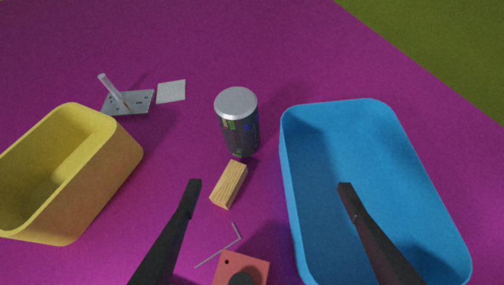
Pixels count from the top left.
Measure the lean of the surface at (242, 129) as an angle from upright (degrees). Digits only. 0
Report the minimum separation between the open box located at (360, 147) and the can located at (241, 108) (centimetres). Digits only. 3.6
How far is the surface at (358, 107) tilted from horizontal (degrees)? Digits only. 90
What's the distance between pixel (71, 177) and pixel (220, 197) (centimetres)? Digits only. 21.5
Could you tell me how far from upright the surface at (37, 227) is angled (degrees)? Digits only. 0
